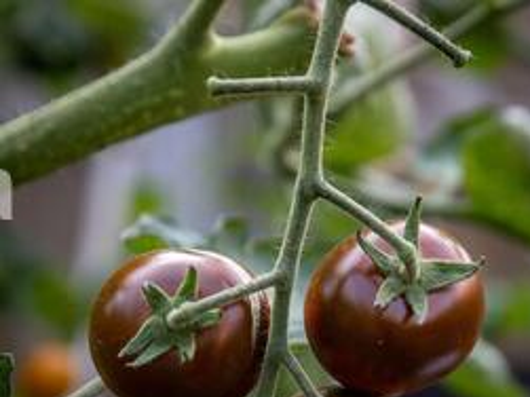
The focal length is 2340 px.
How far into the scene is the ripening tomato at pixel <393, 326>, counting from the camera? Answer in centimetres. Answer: approximately 60.9 cm
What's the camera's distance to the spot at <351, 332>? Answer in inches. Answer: approximately 24.0 in
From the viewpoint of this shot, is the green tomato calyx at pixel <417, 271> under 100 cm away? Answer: yes
